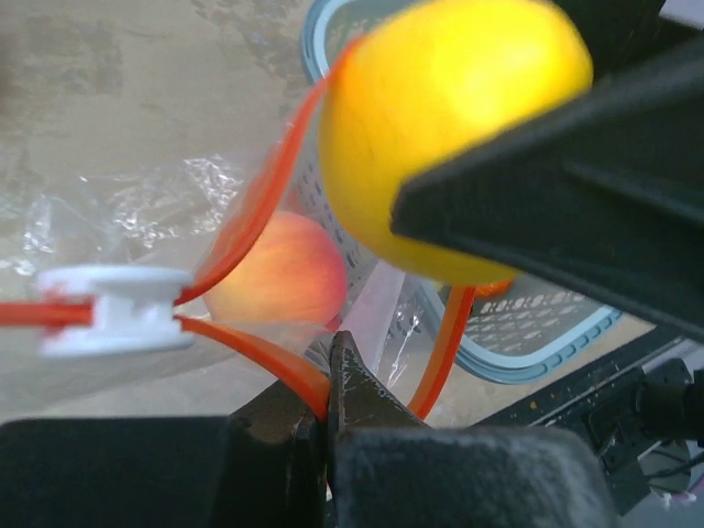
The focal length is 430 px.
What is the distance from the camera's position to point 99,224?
0.355 meters

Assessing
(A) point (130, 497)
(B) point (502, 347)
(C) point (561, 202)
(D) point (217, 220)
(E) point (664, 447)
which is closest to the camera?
(A) point (130, 497)

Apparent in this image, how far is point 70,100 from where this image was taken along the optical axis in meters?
0.373

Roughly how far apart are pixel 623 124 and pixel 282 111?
16.57 inches

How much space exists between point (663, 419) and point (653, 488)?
85mm

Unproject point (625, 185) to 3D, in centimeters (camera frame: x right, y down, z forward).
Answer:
(5.0, -1.5, 7.9)

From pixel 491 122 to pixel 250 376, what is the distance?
12.91 inches

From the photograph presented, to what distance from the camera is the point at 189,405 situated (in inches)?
13.58

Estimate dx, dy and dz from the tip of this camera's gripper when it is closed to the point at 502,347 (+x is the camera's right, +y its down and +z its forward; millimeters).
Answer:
(114, 33, 163)

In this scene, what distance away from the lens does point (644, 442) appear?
0.499 metres

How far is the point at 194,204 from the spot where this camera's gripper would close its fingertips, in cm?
29.1

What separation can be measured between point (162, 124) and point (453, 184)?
0.390 metres

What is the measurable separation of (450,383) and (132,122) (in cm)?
39.6

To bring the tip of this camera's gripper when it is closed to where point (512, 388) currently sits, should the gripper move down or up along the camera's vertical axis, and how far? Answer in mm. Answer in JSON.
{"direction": "down", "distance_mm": 108}

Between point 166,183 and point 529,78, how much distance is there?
14.32 inches

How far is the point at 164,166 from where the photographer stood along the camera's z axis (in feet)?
1.273

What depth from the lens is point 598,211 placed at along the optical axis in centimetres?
8.3

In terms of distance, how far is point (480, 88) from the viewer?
0.089 metres

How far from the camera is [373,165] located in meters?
0.103

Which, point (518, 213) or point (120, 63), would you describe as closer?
point (518, 213)

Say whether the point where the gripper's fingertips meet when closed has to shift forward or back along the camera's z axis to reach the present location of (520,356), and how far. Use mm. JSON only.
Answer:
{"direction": "forward", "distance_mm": 115}

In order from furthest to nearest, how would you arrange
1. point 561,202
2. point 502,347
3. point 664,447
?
point 664,447 > point 502,347 > point 561,202

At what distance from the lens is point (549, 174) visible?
3.19 inches

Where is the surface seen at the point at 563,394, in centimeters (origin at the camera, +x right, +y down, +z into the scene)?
(23.7, 14.5, 48.8)

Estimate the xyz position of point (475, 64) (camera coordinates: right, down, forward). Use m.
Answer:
(0.025, -0.043, 0.090)

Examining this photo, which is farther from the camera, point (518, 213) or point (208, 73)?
point (208, 73)
